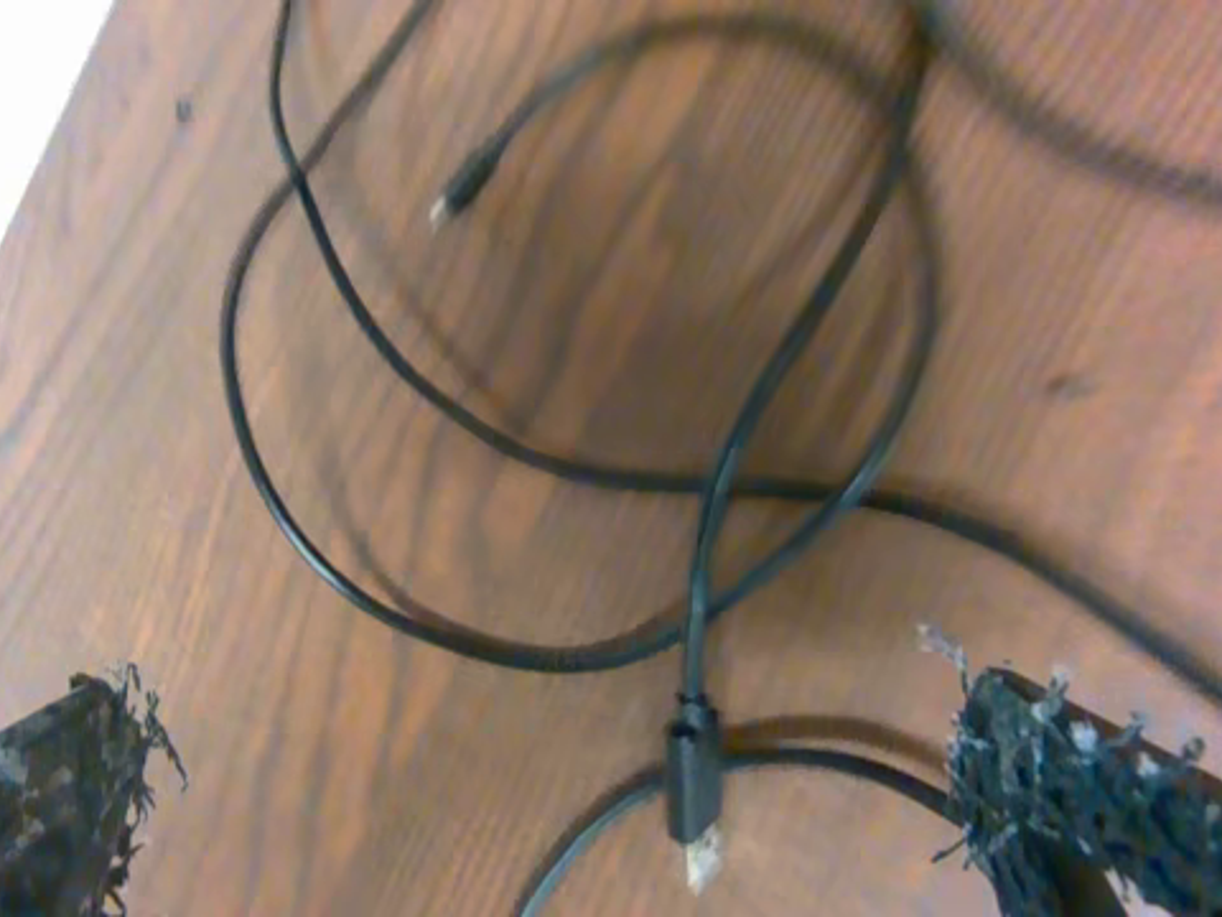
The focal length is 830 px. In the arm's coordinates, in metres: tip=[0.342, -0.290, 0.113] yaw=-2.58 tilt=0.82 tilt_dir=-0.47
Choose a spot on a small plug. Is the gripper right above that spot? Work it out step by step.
Small plug: pixel (696, 727)
Where the gripper would land: (769, 710)
Gap right in the image ≈ -0.015 m
Gap up in the image ≈ -0.003 m
Image right, in the arm's axes = (cos(yaw), sin(yaw)) = (cos(-2.58), sin(-2.58)) = (-0.846, -0.533)
Image up, in the arm's axes = (-sin(yaw), cos(yaw)) = (0.533, -0.846)
Move = gap right × image right + gap up × image up = -0.015 × (-0.846, -0.533) + (-0.003) × (0.533, -0.846) = (0.011, 0.011) m
Goal = tip + move = (0.342, -0.290) + (0.011, 0.011) = (0.353, -0.279) m
Distance to move = √(0.011² + 0.011²) = 0.016 m
Lined up (within 0.02 m)? 0.016 < 0.02, so yes
